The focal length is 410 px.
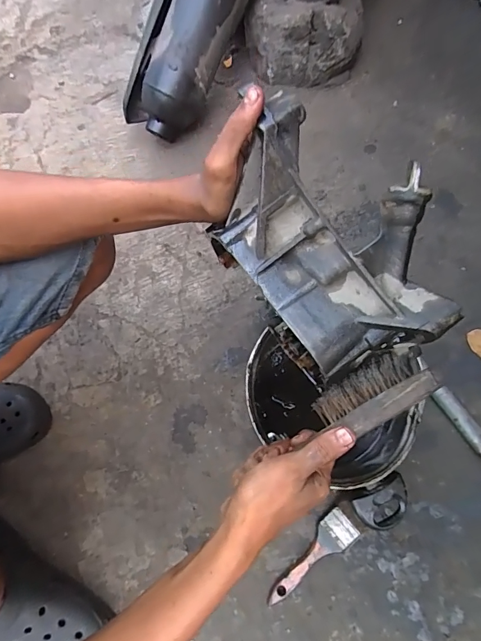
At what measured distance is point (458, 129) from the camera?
2.586 ft

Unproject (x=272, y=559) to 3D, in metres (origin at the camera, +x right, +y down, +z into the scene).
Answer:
(0.044, 0.329, 0.564)

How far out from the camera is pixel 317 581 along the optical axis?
0.553 metres

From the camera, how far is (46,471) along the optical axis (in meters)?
0.607

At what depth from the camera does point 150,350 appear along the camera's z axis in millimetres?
660

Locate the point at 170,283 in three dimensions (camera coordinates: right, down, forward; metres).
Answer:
(-0.119, -0.063, 0.697)

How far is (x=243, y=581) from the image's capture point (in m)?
0.558

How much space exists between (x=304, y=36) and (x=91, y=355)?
657 mm

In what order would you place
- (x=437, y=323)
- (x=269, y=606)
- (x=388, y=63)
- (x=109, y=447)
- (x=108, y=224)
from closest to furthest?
(x=437, y=323)
(x=108, y=224)
(x=269, y=606)
(x=109, y=447)
(x=388, y=63)

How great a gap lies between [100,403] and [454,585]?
558 mm

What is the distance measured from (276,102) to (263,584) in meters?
0.572

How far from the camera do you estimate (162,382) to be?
64.5 centimetres

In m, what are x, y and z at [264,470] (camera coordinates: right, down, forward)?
(0.019, 0.120, 0.329)

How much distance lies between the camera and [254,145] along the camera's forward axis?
312mm

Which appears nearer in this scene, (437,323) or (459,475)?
(437,323)

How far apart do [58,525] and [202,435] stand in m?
0.235

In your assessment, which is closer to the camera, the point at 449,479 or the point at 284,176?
the point at 284,176

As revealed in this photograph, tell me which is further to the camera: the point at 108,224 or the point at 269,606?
the point at 269,606

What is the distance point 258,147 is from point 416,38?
30.96 inches

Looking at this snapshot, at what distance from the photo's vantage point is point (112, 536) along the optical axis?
0.579 m

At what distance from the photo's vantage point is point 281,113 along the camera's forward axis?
297 mm

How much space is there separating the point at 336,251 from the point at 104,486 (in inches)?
19.11

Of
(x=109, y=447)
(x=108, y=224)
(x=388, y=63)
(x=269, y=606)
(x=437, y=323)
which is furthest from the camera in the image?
(x=388, y=63)
